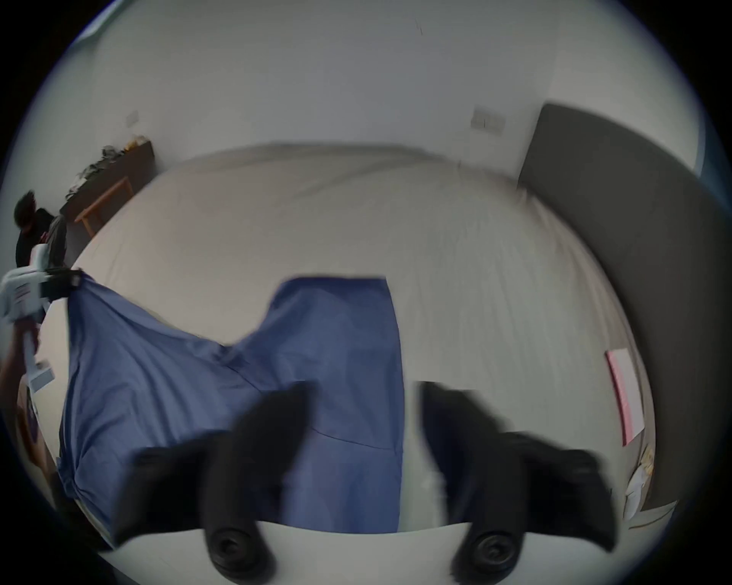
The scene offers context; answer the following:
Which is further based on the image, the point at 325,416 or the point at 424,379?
the point at 424,379

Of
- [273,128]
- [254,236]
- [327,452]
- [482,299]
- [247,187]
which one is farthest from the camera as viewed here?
[273,128]

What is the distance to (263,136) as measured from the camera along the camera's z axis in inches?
32.93

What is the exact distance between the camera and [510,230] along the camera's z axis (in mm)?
453

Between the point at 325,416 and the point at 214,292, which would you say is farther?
the point at 214,292

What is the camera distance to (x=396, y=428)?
0.640 ft

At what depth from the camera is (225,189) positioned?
0.514 metres

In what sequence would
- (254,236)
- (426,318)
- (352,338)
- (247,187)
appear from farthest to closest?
1. (247,187)
2. (254,236)
3. (426,318)
4. (352,338)

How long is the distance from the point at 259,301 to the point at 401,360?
0.209m

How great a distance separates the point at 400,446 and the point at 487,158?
1.223 meters

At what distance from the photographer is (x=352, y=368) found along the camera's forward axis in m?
0.233

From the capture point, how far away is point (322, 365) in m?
0.231

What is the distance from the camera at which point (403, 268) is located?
340mm

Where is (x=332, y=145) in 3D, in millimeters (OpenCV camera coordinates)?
(-145, -629, 780)

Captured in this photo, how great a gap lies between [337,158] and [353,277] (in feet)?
1.895

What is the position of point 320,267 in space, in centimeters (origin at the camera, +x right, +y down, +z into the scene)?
(-7.2, -3.9, 32.9)

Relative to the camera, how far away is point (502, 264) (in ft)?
1.212

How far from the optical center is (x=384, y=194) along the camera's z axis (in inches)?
19.56

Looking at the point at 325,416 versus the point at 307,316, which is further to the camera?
the point at 307,316

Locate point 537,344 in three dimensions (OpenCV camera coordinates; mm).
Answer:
(267, 80, 262)

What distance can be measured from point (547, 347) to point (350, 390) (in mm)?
308

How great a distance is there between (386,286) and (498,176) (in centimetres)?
86.6

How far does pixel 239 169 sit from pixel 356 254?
64.3cm
